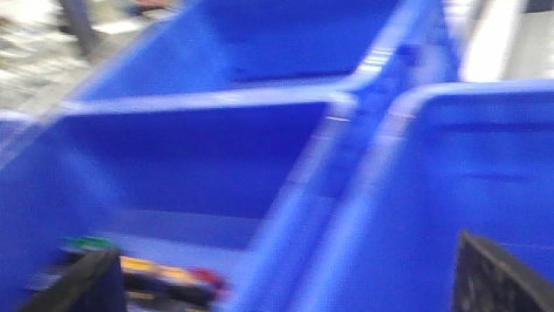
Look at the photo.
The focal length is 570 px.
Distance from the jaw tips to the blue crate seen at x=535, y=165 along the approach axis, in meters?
0.29 m
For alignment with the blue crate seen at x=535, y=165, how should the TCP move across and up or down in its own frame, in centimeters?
right 19 cm; down 11 cm
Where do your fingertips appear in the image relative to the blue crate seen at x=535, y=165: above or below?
below
